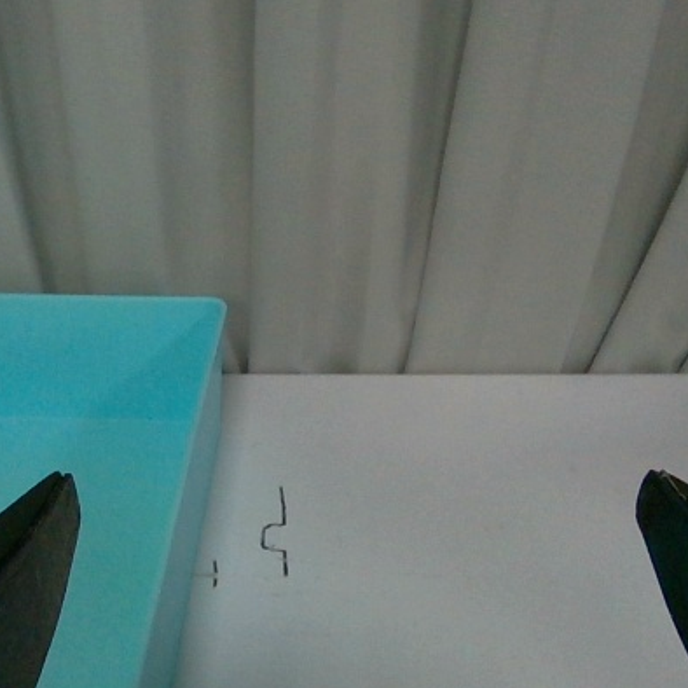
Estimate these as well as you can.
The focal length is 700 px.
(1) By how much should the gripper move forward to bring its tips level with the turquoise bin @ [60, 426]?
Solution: 326 millimeters
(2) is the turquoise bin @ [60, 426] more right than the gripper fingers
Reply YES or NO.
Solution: NO
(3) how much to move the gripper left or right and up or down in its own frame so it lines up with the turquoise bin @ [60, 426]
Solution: left: 172 millimeters, then down: 243 millimeters
